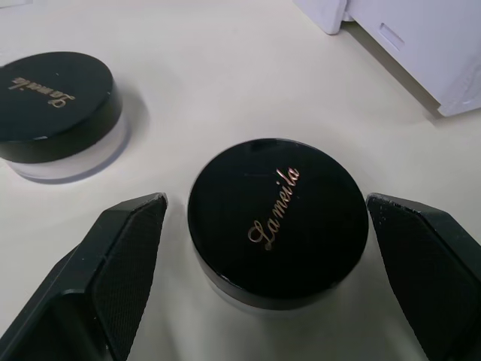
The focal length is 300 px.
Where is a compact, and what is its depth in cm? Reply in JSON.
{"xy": [278, 213], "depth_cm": 8.0}
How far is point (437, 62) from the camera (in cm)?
13.0
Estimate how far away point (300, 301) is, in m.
0.075
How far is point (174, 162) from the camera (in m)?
0.129
